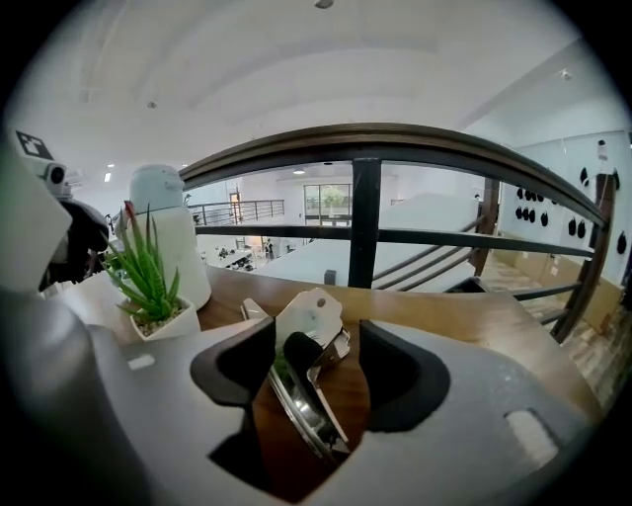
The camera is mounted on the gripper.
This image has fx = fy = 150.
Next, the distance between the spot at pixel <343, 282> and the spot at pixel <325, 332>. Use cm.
194 cm
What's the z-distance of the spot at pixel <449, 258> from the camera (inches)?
58 in
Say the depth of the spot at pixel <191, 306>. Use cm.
10 cm
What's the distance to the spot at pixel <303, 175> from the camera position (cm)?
554 cm
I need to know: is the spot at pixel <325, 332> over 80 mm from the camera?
yes
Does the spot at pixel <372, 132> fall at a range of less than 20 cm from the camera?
no
